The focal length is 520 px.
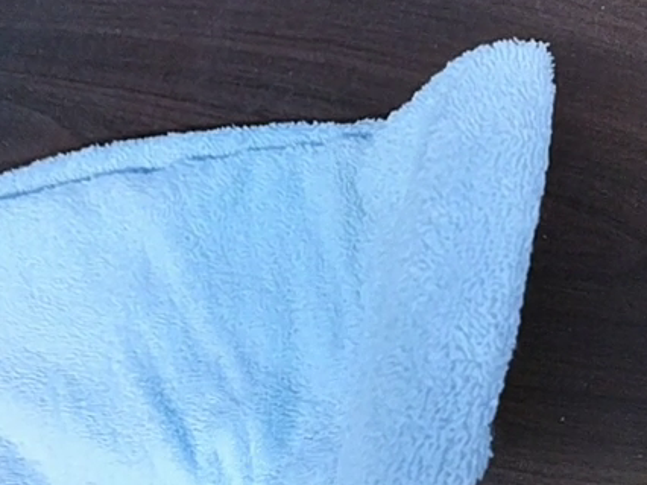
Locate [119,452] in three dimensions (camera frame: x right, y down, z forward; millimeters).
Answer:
(-78, 76, 172)

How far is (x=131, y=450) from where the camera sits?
171 mm

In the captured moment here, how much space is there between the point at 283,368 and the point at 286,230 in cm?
4.7

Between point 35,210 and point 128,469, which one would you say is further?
point 35,210

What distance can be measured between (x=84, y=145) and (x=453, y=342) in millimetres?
179

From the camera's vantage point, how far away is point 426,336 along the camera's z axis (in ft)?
0.302

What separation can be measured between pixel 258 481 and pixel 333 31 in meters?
0.169

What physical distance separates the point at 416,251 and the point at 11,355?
17.7 cm

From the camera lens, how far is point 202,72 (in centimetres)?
19.8

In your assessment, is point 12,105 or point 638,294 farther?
point 12,105

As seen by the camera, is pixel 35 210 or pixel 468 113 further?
pixel 35 210

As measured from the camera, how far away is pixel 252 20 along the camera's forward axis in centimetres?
19.8

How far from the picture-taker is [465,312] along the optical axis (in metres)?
0.090

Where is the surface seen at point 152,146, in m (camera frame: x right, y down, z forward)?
(-0.065, -0.036, 0.187)

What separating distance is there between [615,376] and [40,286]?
8.82 inches

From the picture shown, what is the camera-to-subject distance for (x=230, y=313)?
176mm

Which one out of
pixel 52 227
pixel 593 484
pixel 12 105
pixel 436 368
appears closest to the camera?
pixel 436 368

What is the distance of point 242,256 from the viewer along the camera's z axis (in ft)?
0.583

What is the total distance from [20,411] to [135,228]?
9.1cm

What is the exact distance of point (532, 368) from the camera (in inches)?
6.54

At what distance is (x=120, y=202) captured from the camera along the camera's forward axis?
0.186 meters

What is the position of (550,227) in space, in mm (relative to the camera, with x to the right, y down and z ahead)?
(81, -6, 171)

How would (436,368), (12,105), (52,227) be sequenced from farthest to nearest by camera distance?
(12,105) → (52,227) → (436,368)
